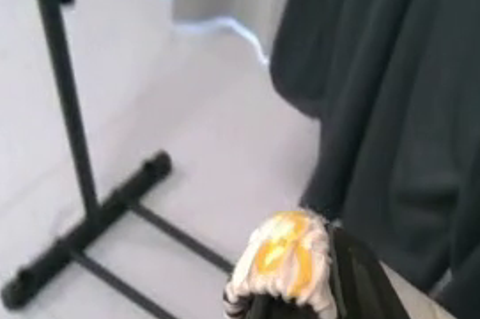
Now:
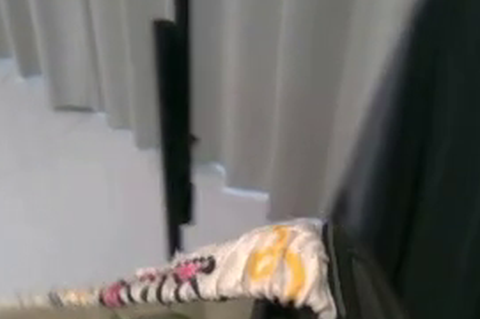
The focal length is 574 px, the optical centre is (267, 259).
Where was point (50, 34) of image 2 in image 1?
out of view
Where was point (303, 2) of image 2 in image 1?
out of view
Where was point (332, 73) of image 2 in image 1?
out of view
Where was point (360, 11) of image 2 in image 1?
out of view
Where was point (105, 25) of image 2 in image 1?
out of view
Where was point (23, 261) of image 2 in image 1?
out of view
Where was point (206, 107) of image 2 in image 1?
out of view
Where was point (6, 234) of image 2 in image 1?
out of view
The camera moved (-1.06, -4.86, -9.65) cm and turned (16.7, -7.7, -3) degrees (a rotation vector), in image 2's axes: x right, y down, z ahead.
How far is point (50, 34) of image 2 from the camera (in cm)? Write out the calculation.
Same point in image 1: out of view, so can't triangulate
Depth ≈ 182.8 cm
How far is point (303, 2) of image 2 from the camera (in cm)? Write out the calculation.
Same point in image 1: out of view, so can't triangulate
Depth ≈ 122.0 cm
